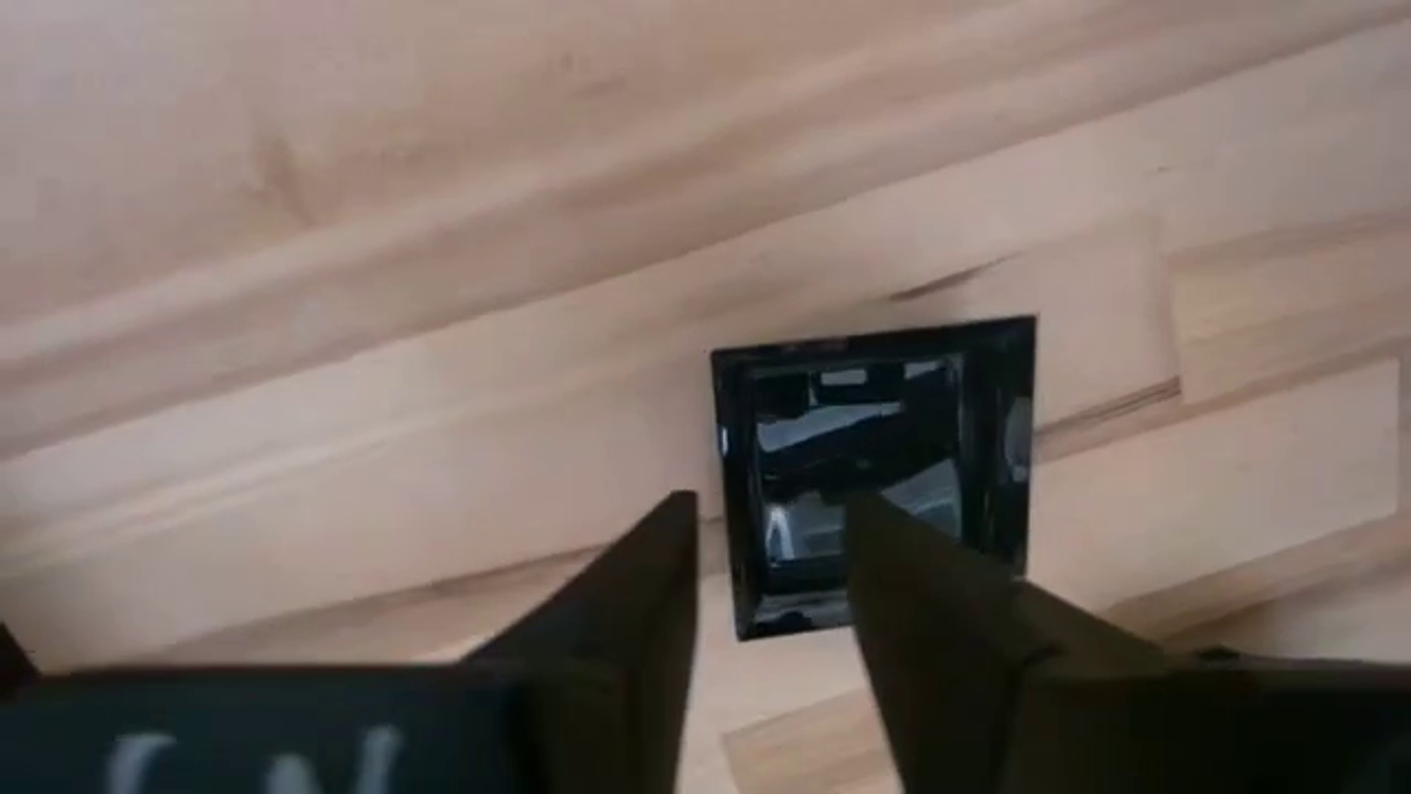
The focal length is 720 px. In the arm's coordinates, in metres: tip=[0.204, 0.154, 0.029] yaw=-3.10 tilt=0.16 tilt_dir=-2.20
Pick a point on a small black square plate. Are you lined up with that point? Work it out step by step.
Small black square plate: at (889, 415)
Going straight down, the gripper lands at: (749, 470)
Gap right in the picture ≈ 0.027 m
Gap up in the picture ≈ 0.010 m
Picture right, in the arm's axes = (cos(yaw), sin(yaw)) = (cos(-3.10), sin(-3.10)) = (-0.999, -0.042)
Picture up, in the arm's axes = (-sin(yaw), cos(yaw)) = (0.042, -0.999)
Move = gap right * picture right + gap up * picture up = 0.027 * (-0.999, -0.042) + 0.010 * (0.042, -0.999) = (-0.027, -0.011) m
Goal = tip + move = (0.204, 0.154) + (-0.027, -0.011) = (0.177, 0.143) m
Length of the move = sqrt((-0.027)^2 + (-0.011)^2) = 0.029 m
Lined up (within 0.02 m)? 0.029 >= 0.02, so no
